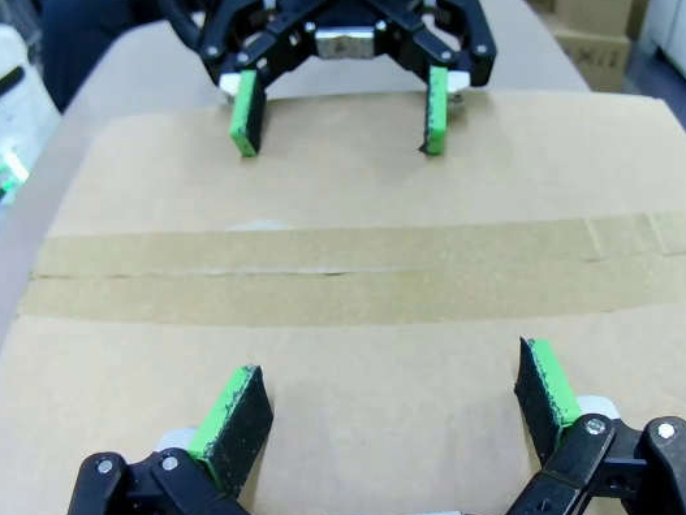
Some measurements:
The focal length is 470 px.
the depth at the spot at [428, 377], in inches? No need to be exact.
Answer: 6
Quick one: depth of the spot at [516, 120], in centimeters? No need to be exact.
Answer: 23
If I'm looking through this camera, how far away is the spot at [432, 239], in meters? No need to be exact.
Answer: 0.18
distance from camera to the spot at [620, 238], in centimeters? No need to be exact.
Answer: 17
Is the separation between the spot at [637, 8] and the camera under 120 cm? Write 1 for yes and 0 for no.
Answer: 0
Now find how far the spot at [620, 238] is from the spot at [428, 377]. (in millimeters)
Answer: 103
